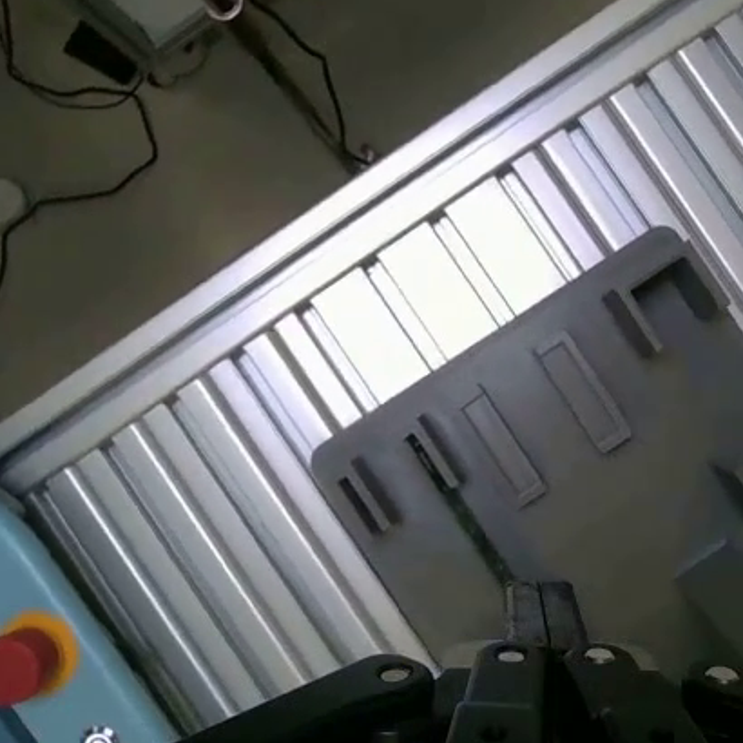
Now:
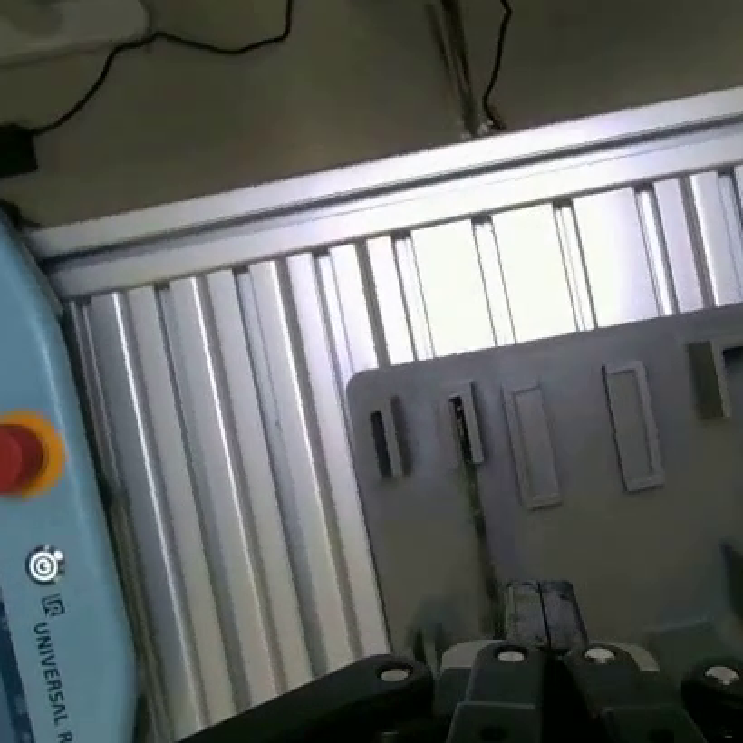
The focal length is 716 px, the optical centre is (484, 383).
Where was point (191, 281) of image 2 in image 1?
[131, 429]
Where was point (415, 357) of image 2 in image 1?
[362, 412]
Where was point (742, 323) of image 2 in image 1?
[643, 257]
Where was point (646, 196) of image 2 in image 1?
[510, 178]
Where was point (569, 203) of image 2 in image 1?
[444, 214]
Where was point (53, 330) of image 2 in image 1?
[19, 528]
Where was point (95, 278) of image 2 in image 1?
[43, 461]
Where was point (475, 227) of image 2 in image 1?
[368, 271]
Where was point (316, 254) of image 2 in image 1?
[234, 357]
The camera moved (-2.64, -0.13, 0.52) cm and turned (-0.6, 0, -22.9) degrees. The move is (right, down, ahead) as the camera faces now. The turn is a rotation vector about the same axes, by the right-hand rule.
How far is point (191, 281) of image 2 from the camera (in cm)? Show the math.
Same point in image 1: (131, 429)
Lens distortion: small
With the camera's turn undone = (131, 429) rotated by (0.6, 0, 22.9) degrees = (142, 281)
Shift in x = 142 - 191 = -49 px
Pixels from centre = 142 - 484 = -342 px
Depth = (focal length * move right - pixels from centre * move ahead) / shift = (716 * (-2.64) - (-342) * 0.52) / (-49) = (-1890.24 - (-177.84)) / (-49) = -1712.4 / (-49) = 34.9 cm
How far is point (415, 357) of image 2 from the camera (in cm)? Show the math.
Same point in image 1: (362, 412)
Lens distortion: small
With the camera's turn undone = (362, 412) rotated by (0.6, 0, 22.9) degrees = (362, 355)
Shift in x = 362 - 415 = -53 px
Pixels from centre = 362 - 484 = -122 px
Depth = (focal length * move right - pixels from centre * move ahead) / shift = (716 * (-2.64) - (-122) * 0.52) / (-53) = (-1890.24 - (-63.44)) / (-53) = -1826.8 / (-53) = 34.5 cm
